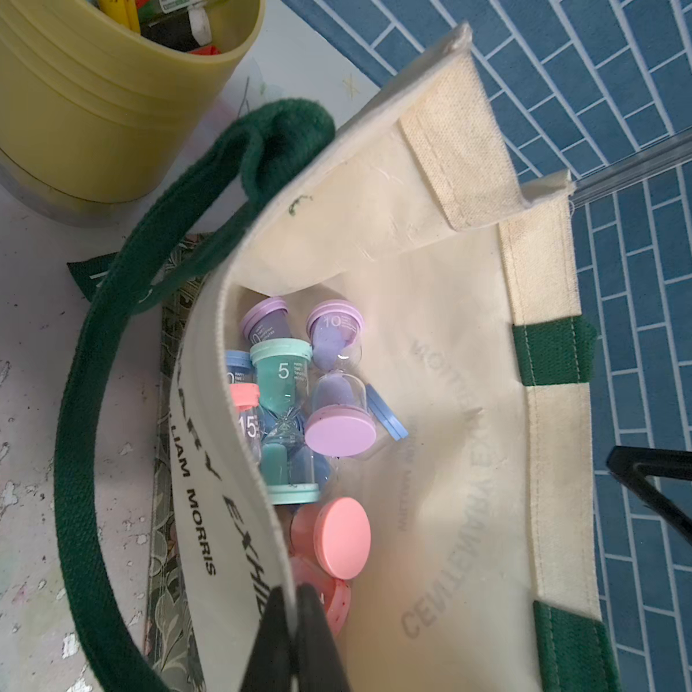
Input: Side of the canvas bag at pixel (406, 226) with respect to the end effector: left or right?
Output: Right!
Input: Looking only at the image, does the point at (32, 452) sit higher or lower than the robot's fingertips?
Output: Higher.
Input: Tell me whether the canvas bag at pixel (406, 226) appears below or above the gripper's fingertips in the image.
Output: Above.
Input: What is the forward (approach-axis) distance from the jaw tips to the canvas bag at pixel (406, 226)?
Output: Approx. 13cm.
